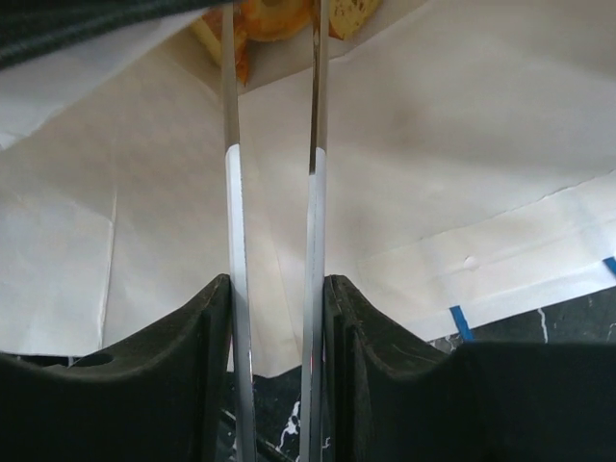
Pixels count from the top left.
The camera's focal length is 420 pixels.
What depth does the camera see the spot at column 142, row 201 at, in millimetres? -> 195
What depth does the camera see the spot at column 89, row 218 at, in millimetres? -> 167
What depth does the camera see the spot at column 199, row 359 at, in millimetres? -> 97
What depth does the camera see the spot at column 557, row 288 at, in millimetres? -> 241
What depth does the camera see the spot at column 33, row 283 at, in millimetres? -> 142
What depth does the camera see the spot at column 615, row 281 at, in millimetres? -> 229
